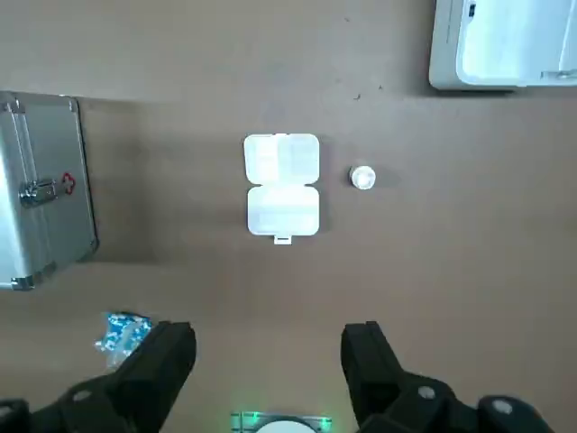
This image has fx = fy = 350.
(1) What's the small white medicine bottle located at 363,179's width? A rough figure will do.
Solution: roughly 4 centimeters
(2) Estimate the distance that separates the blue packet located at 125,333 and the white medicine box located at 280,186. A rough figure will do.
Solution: roughly 38 centimeters
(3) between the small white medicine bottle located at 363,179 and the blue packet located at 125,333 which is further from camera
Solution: the blue packet
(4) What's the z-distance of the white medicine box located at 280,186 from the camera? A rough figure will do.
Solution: roughly 53 centimeters
